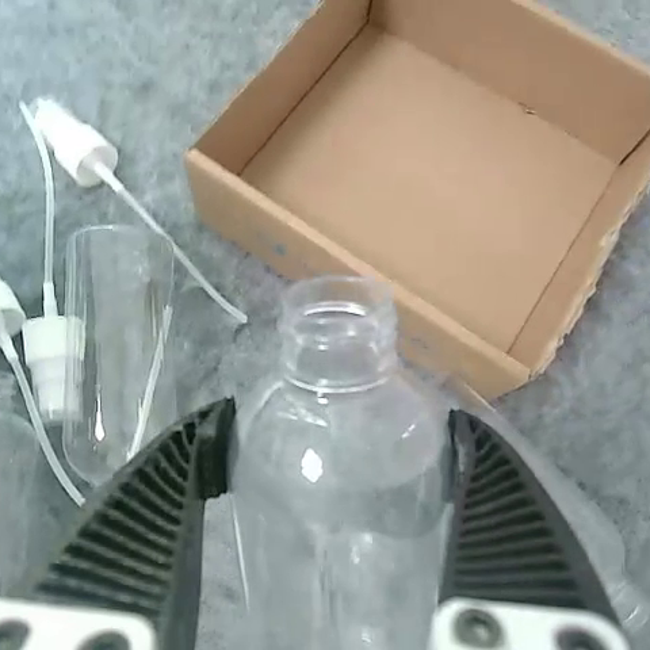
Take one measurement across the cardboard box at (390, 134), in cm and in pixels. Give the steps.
Real span: about 16.5 cm
Opposite edges: (267, 66), (606, 255)
Span in pixels = sqrt((606 - 267)^2 + (255 - 66)^2) = 388 px
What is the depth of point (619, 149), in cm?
30.6
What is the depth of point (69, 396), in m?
0.25
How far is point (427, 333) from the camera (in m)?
0.23
